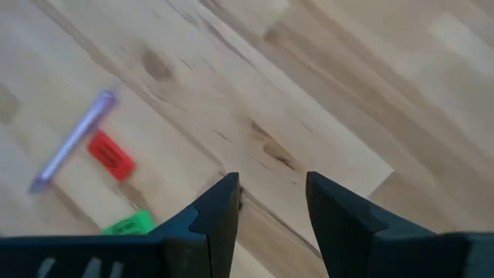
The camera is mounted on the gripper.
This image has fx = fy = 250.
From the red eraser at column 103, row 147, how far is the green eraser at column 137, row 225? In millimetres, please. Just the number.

77

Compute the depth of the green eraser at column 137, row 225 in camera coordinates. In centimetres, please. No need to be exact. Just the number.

23

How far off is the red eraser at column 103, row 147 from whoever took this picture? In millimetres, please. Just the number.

229

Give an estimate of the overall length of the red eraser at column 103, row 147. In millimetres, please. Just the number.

48

